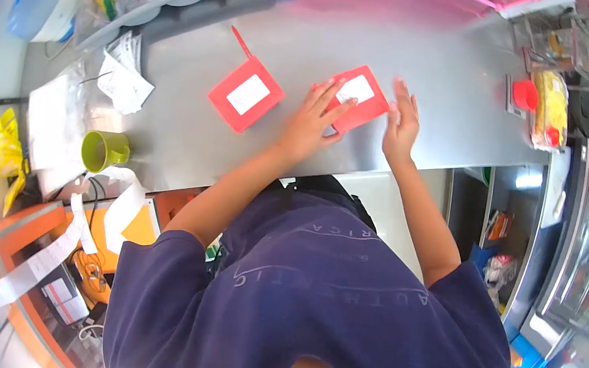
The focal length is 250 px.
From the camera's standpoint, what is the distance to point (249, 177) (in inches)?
15.04

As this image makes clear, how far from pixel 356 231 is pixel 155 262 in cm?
24.9

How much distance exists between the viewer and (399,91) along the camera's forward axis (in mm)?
365

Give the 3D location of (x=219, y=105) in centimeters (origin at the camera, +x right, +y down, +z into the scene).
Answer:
(-12.5, -13.0, 37.7)

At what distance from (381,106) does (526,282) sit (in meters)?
1.182

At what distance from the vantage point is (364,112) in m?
0.388

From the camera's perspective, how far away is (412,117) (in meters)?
0.373

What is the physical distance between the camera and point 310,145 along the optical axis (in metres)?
0.390

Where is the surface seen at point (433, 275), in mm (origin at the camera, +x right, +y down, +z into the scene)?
(243, 159, 357)

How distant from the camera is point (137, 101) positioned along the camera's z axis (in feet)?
1.469

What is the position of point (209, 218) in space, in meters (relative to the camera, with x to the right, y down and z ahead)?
(-0.124, 0.049, 0.338)

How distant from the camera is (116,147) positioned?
43.0 centimetres

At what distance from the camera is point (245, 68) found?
0.363 meters

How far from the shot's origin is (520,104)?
0.471 metres
